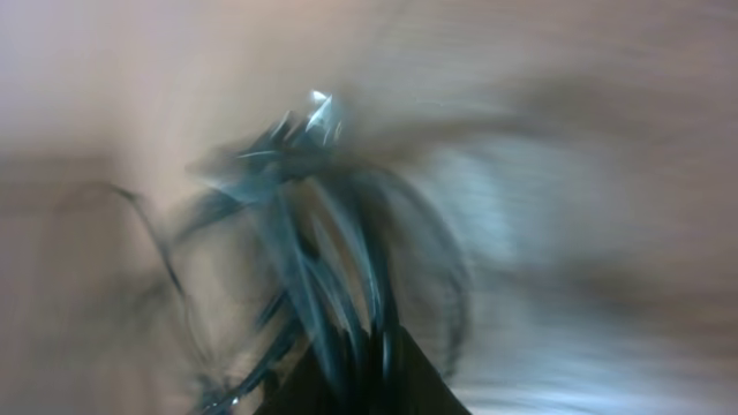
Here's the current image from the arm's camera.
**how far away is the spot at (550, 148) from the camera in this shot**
Around 85 mm

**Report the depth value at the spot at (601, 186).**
Around 78 mm

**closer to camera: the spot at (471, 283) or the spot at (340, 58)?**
The spot at (471, 283)

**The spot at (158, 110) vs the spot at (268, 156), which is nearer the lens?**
The spot at (268, 156)

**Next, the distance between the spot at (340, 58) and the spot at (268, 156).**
Around 71 mm

